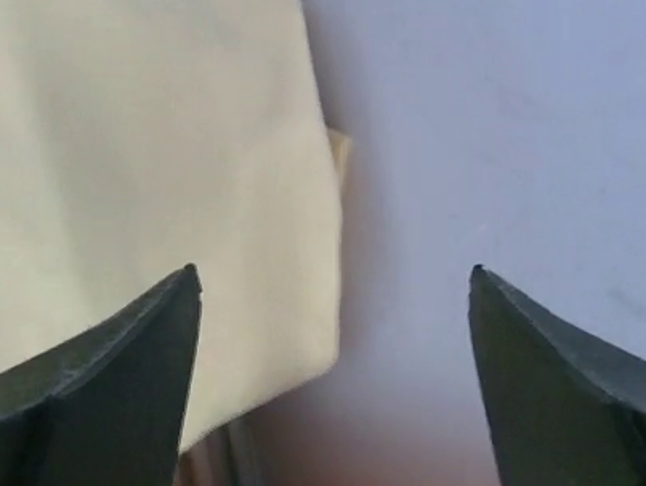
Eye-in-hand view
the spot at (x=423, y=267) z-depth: 0.251m.
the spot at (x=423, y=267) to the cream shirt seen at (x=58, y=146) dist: 0.143m.
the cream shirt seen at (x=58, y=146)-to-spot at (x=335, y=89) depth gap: 0.056m.
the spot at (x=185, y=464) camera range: 0.331m.
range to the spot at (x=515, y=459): 0.111m.
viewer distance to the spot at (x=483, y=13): 0.206m.
